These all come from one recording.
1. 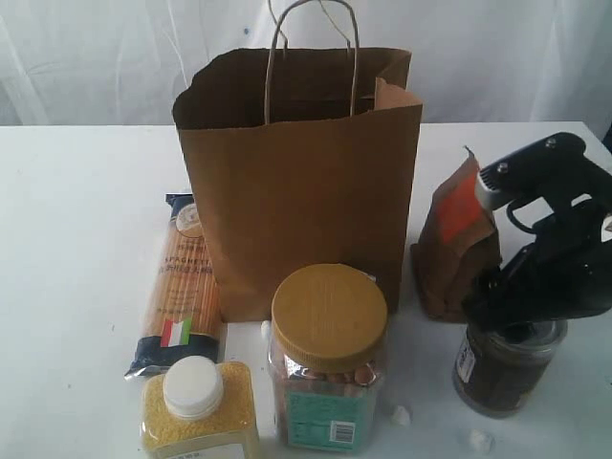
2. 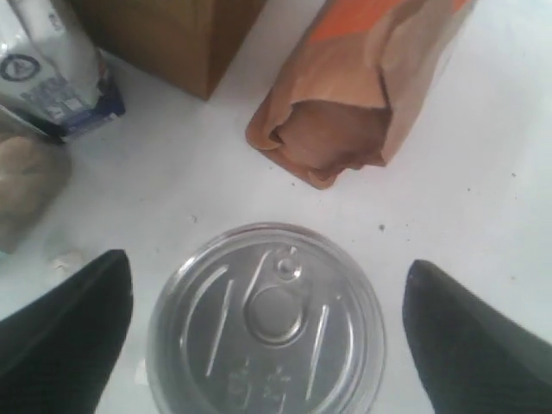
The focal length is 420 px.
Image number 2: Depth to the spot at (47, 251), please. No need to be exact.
0.26 metres.
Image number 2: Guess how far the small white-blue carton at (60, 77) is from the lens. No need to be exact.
0.18 metres.
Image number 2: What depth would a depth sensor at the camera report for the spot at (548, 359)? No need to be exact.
0.08 metres.
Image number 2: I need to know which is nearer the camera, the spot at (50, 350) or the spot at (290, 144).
The spot at (50, 350).
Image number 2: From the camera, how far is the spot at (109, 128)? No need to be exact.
0.27 metres.
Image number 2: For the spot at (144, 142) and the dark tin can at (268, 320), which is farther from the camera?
The spot at (144, 142).
